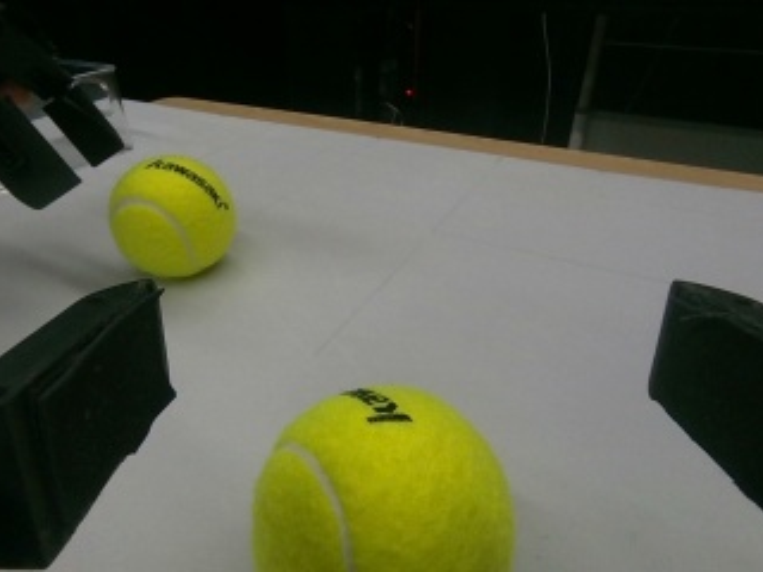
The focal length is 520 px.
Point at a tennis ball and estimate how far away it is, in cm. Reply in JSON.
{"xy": [382, 496], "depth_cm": 10.3}
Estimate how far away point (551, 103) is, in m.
1.578
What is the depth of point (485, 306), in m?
0.262
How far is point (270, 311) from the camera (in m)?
0.264
